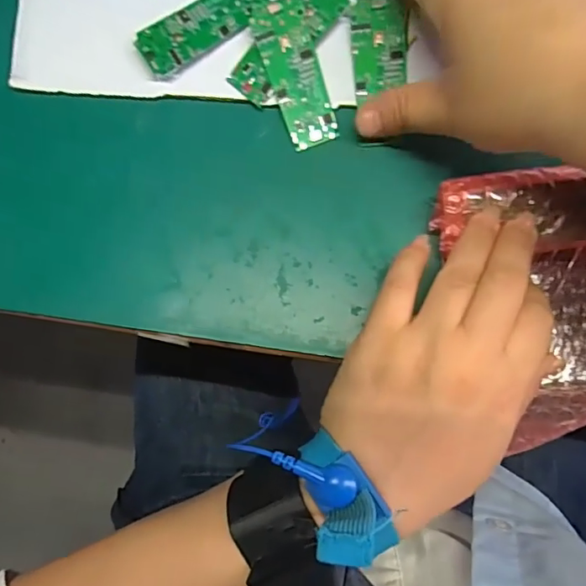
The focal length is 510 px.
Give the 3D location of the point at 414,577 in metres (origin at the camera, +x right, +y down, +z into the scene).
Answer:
(0.061, 0.143, 0.238)

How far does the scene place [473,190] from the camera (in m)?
0.244

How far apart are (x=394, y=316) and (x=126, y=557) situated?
16.7 cm

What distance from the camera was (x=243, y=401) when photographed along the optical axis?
47.5 cm

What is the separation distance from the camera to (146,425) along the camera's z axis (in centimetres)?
47.2

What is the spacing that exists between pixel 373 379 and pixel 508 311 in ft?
0.200

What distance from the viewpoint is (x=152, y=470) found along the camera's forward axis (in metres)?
0.445

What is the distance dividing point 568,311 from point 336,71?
172 mm

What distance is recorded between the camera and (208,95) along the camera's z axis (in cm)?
29.0

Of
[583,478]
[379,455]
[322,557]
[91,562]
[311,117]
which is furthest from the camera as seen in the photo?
[583,478]

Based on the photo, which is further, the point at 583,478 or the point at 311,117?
the point at 583,478

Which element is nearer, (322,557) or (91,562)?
(322,557)

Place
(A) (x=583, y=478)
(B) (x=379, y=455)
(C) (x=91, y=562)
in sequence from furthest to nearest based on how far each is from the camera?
(A) (x=583, y=478) → (C) (x=91, y=562) → (B) (x=379, y=455)

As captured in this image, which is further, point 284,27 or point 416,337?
point 284,27

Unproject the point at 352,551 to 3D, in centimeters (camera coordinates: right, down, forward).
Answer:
(2.0, 8.9, 16.3)

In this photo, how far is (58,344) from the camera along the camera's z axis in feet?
3.962

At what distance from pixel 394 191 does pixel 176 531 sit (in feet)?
0.666

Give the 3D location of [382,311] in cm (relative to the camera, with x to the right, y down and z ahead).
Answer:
(3.9, 0.9, 21.8)

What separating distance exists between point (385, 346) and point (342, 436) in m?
0.042

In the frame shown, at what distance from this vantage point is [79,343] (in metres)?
1.225

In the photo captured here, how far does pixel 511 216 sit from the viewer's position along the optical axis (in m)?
0.242

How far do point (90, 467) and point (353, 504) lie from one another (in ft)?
3.273

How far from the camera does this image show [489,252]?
221mm
